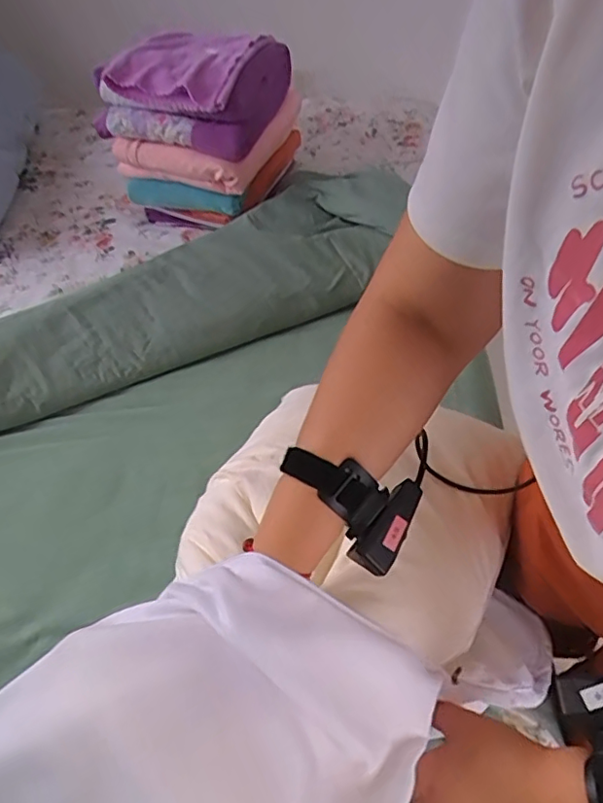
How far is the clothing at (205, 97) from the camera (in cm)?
110.6
